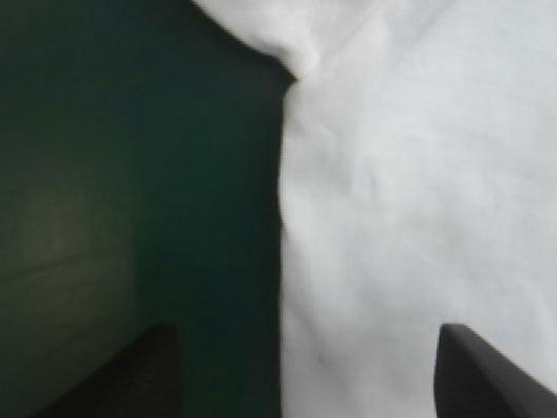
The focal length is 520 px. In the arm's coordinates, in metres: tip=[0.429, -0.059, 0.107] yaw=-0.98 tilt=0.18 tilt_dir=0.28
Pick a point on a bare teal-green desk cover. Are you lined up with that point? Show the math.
Bare teal-green desk cover: pixel (129, 124)
Where the gripper would land: (307, 318)
Gap right in the picture ≈ -0.045 m
Gap up in the picture ≈ 0.055 m
Picture right, in the arm's axes = (cos(yaw), sin(yaw)) = (cos(-0.98), sin(-0.98)) = (0.557, -0.830)
Picture up, in the arm's axes = (-sin(yaw), cos(yaw)) = (0.830, 0.557)
Move = gap right × picture right + gap up × picture up = -0.045 × (0.557, -0.830) + 0.055 × (0.830, 0.557) = (0.021, 0.068) m
New position = tip + move = (0.429, -0.059) + (0.021, 0.068) = (0.450, 0.009) m
Distance to move = √(0.021² + 0.068²) = 0.071 m
Lined up (within 0.02 m)? 0.071 ≥ 0.02, so no
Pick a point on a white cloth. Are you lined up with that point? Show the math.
White cloth: pixel (464, 153)
Where the gripper would land: (307, 318)
Gap right in the picture ≈ 0.043 m
Gap up in the picture ≈ 0.045 m
Picture right, in the arm's axes = (cos(yaw), sin(yaw)) = (cos(-0.98), sin(-0.98)) = (0.557, -0.830)
Picture up, in the arm's axes = (-sin(yaw), cos(yaw)) = (0.830, 0.557)
Move = gap right × picture right + gap up × picture up = 0.043 × (0.557, -0.830) + 0.045 × (0.830, 0.557) = (0.061, -0.011) m
New position = tip + move = (0.429, -0.059) + (0.061, -0.011) = (0.490, -0.070) m
Distance to move = √(0.061² + (-0.011)²) = 0.062 m
Lined up (within 0.02 m)? 0.062 ≥ 0.02, so no
